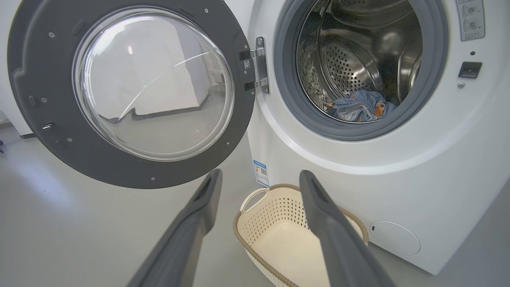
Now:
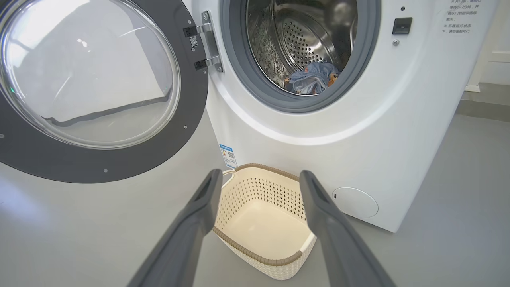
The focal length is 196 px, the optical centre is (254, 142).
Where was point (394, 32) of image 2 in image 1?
[461, 75]
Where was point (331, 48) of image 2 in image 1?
[376, 74]
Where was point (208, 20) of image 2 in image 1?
[261, 45]
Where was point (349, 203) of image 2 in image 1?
[388, 238]
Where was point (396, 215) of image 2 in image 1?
[440, 258]
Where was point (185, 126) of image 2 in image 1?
[227, 143]
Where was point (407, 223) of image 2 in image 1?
[449, 266]
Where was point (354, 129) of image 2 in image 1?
[404, 164]
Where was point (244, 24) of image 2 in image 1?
[294, 50]
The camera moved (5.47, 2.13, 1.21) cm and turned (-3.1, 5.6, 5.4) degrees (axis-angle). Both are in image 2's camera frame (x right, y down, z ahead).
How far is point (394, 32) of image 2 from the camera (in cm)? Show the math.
In image 1: (461, 75)
Lens distortion: too large to triangulate
Depth by eye ≈ 27.2 cm
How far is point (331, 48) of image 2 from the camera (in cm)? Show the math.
In image 1: (376, 74)
Lens distortion: small
With the camera's turn undone = (376, 74) rotated by (3.1, -5.6, -5.4) degrees = (346, 56)
Shift in x = 346 − 331 = 15 px
Pixels from centre = 346 − 254 = 92 px
Depth = (focal length × move right − pixels from centre × move ahead) / shift = (196 × 5.47 − 92 × 1.21) / 15 = (1072.12 − 111.32) / 15 = 960.8 / 15 = 64.1 cm
